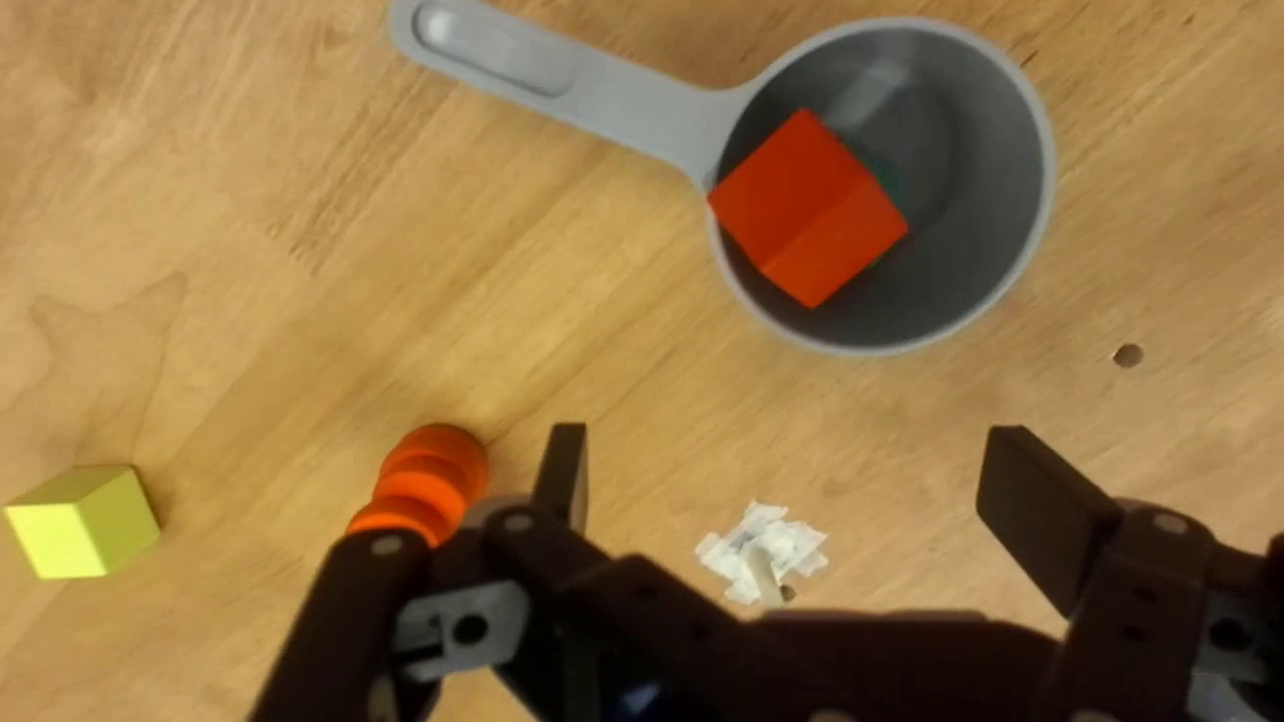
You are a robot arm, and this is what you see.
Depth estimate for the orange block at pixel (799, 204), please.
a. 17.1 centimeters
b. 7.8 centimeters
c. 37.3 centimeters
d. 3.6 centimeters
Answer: a
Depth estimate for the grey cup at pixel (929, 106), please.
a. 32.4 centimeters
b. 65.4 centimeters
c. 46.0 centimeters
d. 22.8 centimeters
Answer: d
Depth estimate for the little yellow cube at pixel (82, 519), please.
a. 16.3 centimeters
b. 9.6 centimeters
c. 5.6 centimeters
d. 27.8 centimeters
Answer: d
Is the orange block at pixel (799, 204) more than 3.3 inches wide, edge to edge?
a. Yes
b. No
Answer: b
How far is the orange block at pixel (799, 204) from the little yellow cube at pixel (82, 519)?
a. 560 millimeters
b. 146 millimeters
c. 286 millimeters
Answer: c
